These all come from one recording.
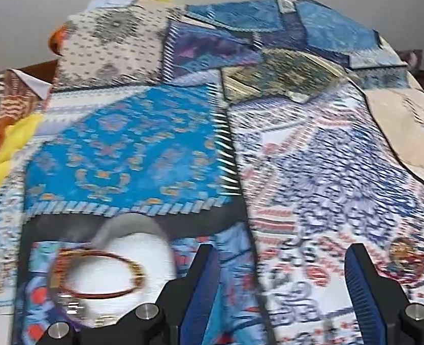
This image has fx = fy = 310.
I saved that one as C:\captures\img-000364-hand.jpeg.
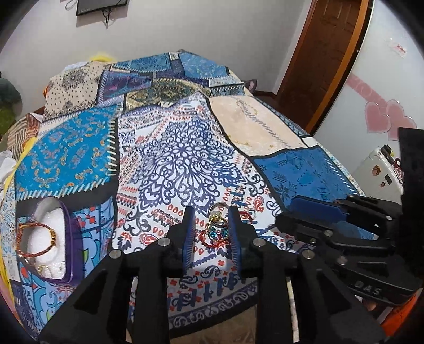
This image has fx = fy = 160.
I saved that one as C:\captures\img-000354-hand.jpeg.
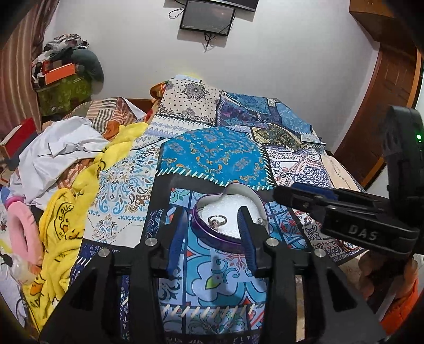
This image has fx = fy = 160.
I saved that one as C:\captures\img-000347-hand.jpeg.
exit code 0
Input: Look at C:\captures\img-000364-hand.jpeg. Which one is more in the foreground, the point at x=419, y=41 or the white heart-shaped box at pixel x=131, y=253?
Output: white heart-shaped box at pixel x=131, y=253
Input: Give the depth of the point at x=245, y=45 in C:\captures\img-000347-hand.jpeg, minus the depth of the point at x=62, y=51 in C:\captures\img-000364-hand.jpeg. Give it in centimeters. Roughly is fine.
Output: 53
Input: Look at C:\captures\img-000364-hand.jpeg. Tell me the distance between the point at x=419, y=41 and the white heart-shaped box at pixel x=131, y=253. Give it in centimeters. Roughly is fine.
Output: 213
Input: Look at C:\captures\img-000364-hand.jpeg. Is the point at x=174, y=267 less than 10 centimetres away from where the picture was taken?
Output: nope
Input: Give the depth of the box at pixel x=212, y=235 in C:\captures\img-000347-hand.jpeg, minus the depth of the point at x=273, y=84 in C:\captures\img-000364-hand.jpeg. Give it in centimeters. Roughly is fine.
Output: -28
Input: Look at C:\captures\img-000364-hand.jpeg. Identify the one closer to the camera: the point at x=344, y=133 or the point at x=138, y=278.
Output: point at x=138, y=278
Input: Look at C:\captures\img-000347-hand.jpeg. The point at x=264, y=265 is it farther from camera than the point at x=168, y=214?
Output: nope
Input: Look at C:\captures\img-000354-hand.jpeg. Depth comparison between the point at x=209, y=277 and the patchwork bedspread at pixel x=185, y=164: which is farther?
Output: patchwork bedspread at pixel x=185, y=164
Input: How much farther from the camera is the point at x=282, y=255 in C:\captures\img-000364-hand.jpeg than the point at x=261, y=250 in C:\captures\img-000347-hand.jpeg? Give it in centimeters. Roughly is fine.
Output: 12
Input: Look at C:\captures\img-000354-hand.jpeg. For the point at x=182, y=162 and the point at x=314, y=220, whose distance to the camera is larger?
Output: point at x=182, y=162
